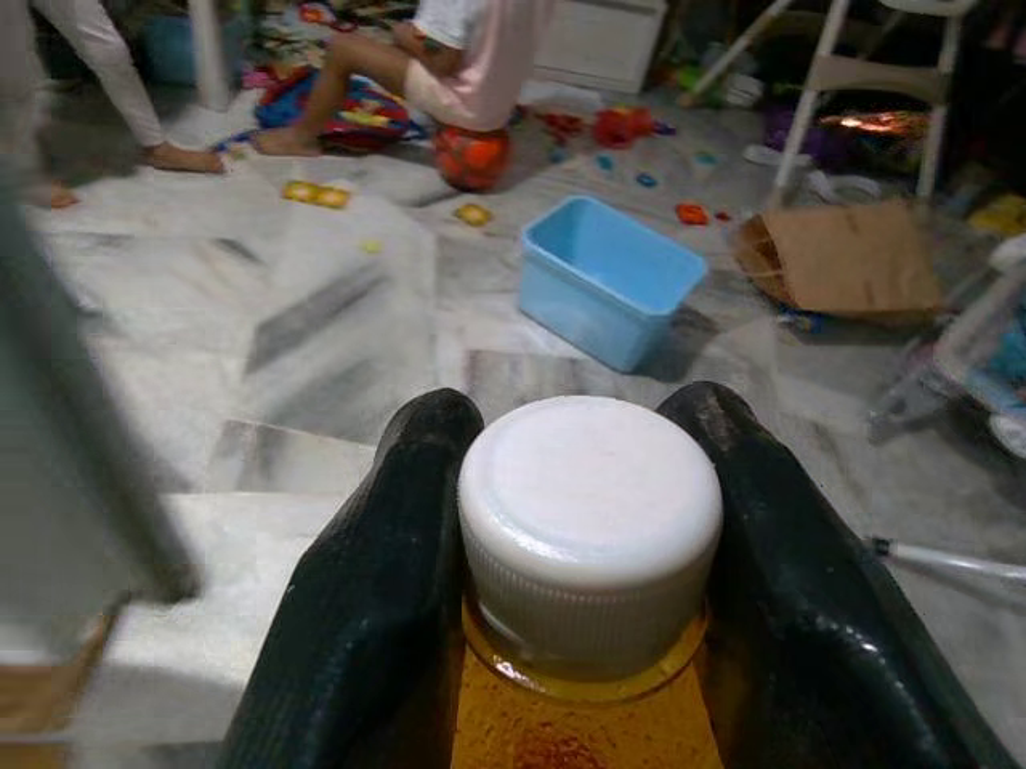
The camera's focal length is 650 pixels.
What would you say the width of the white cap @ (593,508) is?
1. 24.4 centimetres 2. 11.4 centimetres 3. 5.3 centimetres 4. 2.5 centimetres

4

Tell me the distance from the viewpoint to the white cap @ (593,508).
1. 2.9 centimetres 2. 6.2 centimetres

2

